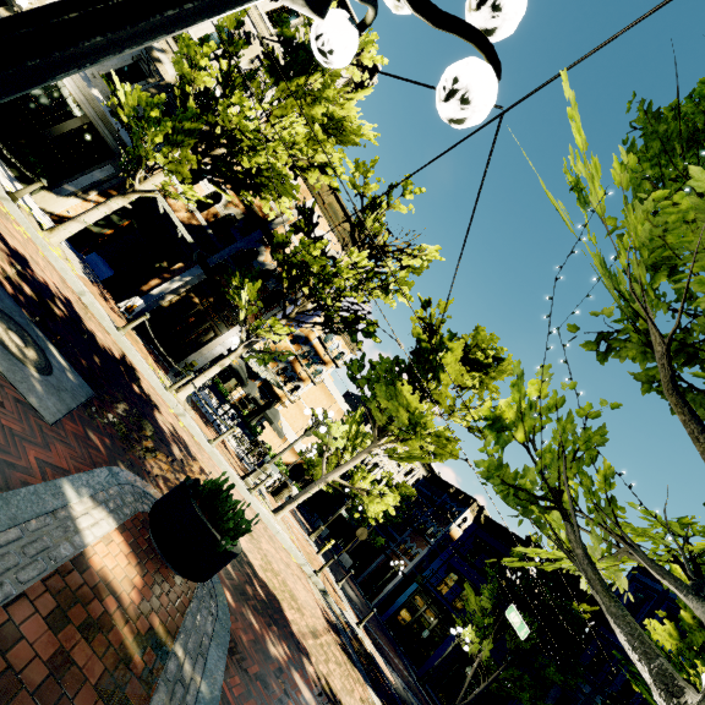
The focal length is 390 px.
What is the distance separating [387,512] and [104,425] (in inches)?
1144

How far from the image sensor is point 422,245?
13240 millimetres

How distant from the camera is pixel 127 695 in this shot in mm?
2384

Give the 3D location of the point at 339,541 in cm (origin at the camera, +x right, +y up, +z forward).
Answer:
(-130, -1962, 4070)

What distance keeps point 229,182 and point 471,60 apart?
12993mm

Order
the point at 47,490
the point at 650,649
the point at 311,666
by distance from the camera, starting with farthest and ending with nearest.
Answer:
the point at 311,666, the point at 47,490, the point at 650,649

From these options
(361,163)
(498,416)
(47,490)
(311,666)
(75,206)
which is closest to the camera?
(47,490)

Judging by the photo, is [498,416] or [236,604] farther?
[236,604]

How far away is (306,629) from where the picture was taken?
7.81 metres

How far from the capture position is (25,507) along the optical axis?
2.63m

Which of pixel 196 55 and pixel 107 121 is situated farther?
pixel 107 121

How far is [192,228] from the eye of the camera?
15.2m

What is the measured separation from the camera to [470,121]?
1.60 m

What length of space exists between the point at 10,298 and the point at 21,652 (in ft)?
16.9

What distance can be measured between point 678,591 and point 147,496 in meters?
4.98

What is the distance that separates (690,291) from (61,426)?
6286 millimetres

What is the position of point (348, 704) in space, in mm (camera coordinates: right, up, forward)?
(-70, -6195, 6915)

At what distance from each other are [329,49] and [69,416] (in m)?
4.73

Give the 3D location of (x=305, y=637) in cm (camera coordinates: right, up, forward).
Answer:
(-88, -533, 737)

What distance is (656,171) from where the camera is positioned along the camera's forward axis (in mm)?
3415

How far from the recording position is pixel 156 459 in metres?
6.49

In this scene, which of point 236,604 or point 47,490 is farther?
point 236,604

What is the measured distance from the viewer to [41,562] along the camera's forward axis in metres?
2.45
